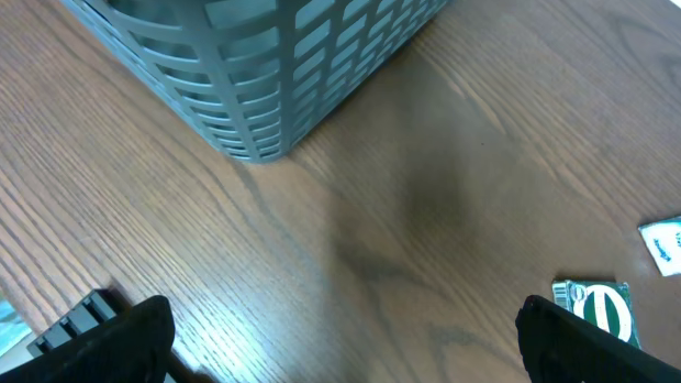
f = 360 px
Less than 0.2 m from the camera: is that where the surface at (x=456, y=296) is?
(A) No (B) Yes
A
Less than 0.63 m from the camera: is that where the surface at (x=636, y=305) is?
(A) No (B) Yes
B
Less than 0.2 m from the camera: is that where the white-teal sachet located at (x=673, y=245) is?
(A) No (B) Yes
A
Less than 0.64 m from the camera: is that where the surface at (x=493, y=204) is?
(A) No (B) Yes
B
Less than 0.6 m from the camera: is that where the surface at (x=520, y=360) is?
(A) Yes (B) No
A
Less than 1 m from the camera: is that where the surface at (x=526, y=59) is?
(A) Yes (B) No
A
